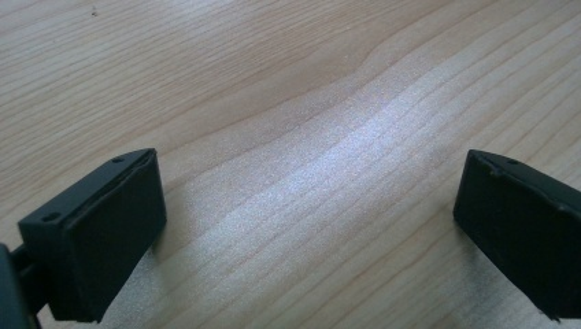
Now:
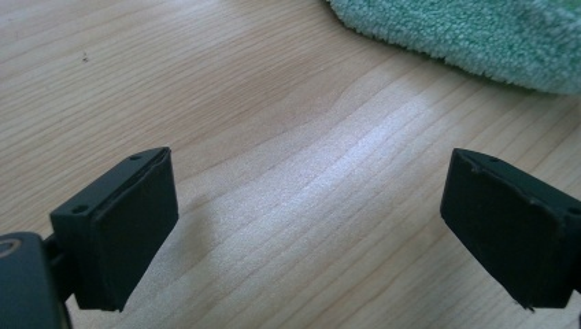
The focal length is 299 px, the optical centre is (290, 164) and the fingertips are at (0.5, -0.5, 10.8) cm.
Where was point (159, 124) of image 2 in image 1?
[174, 80]
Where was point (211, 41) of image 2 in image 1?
out of view
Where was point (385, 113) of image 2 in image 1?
[417, 74]
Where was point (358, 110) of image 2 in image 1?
[388, 69]
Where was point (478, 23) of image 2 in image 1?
out of view
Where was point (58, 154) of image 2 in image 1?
[65, 109]
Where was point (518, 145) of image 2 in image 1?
[565, 110]
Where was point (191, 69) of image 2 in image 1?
[208, 25]
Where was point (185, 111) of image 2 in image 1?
[202, 68]
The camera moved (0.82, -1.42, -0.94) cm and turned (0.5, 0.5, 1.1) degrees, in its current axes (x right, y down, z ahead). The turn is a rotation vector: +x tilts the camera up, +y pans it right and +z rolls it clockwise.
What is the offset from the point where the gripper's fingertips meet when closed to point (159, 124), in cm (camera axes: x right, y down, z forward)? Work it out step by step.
Match in image 1: (174, 80)
Lens distortion: small
Corrected for the turn = (174, 80) rotated by (-0.5, -0.5, -1.1) degrees = (170, 85)
Disparity in y = 85 − 124 = -39 px
Pixels from centre = 85 − 164 = -79 px
Depth = (focal length × move down − pixels from centre × move ahead) / disparity = (299 × (-1.42) − (-79) × (-0.94)) / (-39) = (-424.58 − 74.26) / (-39) = -498.84 / (-39) = 12.8 cm
Right of the camera = (x − centre x) × depth / focal length = (159 − 290) × 12.8 / 299 = -5.6 cm
Down from the camera = (y − centre y) × depth / focal length = (124 − 164) × 12.8 / 299 = -1.7 cm
Offset = (right, down, depth) − fingertips = (-5.6, -1.7, 12.8) − (0.5, -0.5, 10.8) = (-6.1, -1.2, 2.0) cm
Between the fingers? no
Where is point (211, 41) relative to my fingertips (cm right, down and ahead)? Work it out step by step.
Match in image 1: out of view, so can't triangulate
Estimated depth ≈ 14.5 cm
Right of the camera = (x − centre x) × depth / focal length = (211 − 290) × 14.5 / 299 = -3.8 cm
Down from the camera = (y − centre y) × depth / focal length = (41 − 164) × 14.5 / 299 = -6.0 cm
Offset = (right, down, depth) − fingertips = (-3.8, -6.0, 14.5) − (0.5, -0.5, 10.8) = (-4.3, -5.5, 3.7) cm
Between the fingers? no
